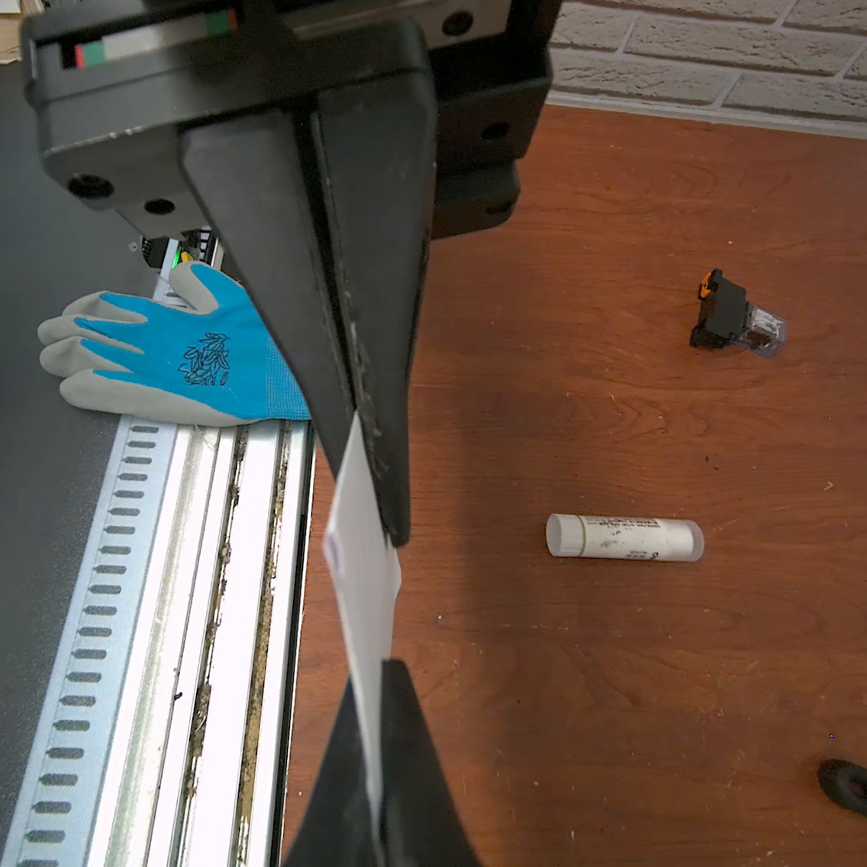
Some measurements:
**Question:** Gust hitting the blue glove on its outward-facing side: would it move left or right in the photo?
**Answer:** Right

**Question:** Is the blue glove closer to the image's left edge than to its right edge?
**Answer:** Yes

